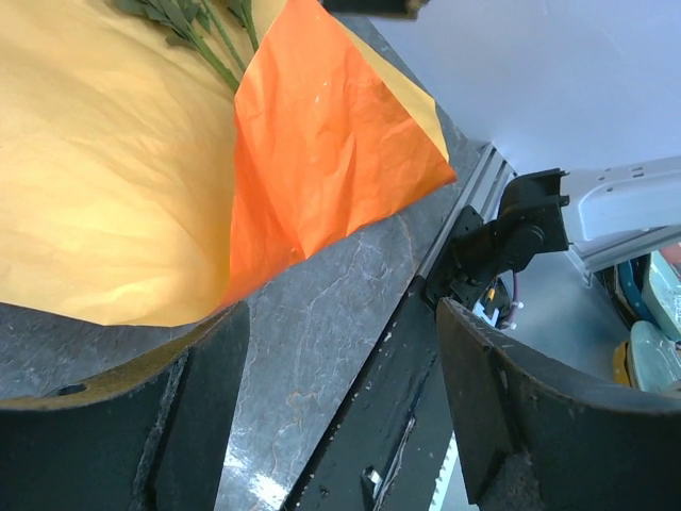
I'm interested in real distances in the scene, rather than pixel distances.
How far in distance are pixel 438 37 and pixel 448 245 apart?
0.368 meters

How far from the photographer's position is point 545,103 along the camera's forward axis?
0.661 meters

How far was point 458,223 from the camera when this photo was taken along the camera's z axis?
558mm

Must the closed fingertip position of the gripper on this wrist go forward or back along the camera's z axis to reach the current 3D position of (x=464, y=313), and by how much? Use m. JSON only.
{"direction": "back", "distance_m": 0.023}

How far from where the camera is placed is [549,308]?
24.77 inches

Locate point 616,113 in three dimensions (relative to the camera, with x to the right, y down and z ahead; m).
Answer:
(0.411, -0.219, 0.627)

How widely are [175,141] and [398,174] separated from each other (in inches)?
8.70

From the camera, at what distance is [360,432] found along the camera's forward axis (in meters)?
0.351

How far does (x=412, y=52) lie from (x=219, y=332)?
0.699 meters

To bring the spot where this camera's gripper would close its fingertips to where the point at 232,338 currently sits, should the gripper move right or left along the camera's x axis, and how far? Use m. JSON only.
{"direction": "left", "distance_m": 0.033}

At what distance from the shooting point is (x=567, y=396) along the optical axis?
66mm

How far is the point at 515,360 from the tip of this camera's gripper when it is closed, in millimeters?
71

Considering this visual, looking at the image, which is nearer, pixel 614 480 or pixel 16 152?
pixel 614 480

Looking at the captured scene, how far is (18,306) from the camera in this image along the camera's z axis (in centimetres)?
24.6

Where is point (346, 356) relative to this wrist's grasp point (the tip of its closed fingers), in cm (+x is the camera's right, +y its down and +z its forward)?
(0.1, 7.0, 22.6)

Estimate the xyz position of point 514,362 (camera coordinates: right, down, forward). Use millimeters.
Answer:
(36, 22, 88)

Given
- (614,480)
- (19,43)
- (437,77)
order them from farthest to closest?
(437,77)
(19,43)
(614,480)

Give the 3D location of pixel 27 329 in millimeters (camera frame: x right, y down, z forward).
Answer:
(-190, 43, 245)

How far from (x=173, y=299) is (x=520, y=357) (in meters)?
0.256

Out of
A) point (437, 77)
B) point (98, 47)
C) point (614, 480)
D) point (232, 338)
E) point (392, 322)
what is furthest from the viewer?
point (437, 77)

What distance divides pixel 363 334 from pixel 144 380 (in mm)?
327

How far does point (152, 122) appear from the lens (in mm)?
346

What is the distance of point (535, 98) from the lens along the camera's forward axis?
66.1 centimetres

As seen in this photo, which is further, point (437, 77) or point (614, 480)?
point (437, 77)

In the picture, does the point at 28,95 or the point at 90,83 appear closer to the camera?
the point at 28,95

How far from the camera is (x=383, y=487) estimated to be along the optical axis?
1.122 ft

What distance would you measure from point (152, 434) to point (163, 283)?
0.237 m
